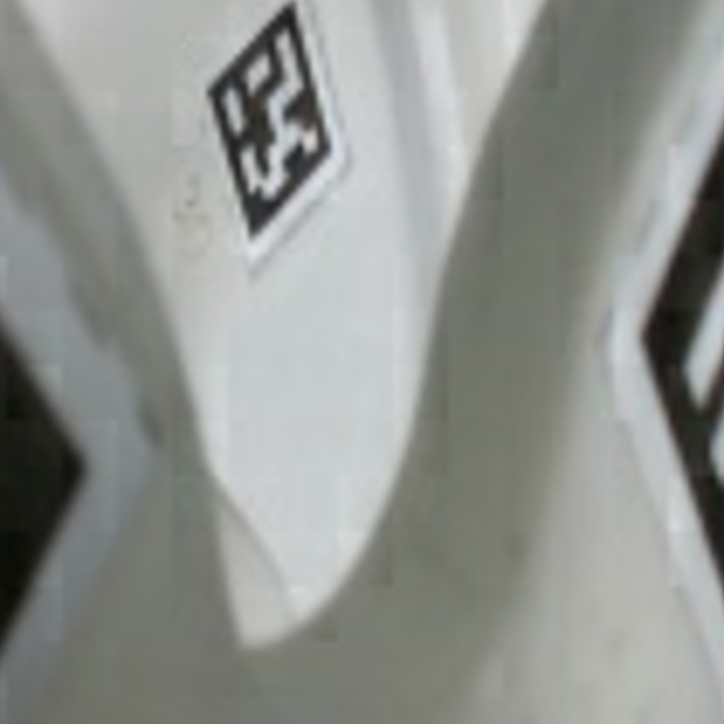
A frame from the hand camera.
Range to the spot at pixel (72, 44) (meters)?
0.195 m
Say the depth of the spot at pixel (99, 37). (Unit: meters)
0.197 m
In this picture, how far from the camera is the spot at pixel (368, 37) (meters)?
0.220 m
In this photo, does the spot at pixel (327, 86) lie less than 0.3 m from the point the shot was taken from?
Yes
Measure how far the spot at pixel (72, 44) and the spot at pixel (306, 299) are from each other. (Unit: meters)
0.056 m
